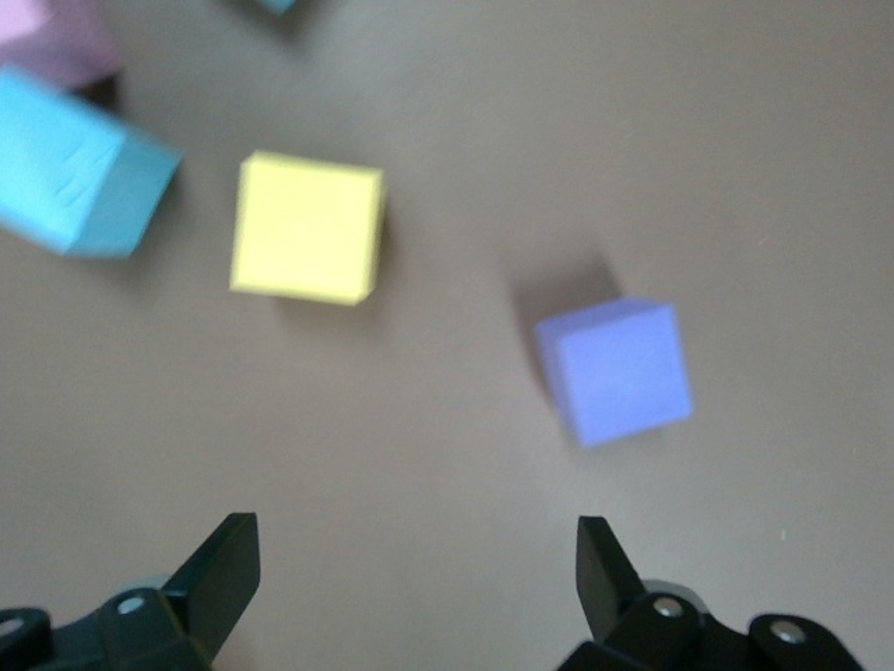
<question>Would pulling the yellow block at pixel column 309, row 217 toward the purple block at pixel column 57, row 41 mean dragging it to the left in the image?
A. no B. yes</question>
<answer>B</answer>
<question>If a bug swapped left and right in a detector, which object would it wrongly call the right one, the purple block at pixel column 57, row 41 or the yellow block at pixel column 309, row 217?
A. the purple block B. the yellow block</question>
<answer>A</answer>
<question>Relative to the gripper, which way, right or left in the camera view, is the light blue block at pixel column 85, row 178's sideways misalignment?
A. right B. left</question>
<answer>B</answer>
